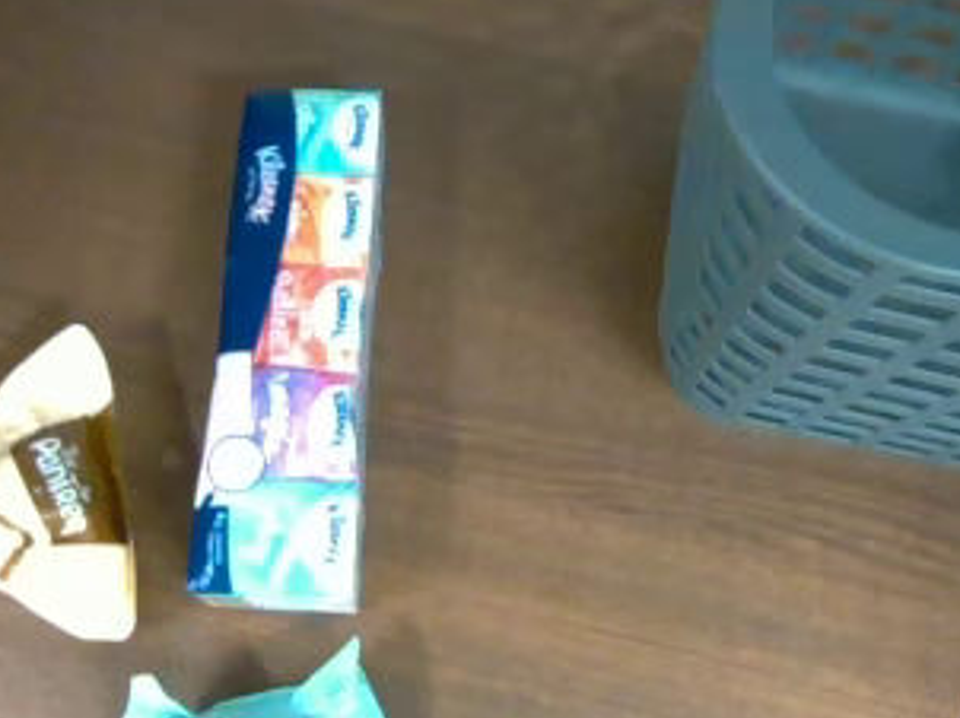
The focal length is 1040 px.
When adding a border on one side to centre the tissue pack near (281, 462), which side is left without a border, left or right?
right
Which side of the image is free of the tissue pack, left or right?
right
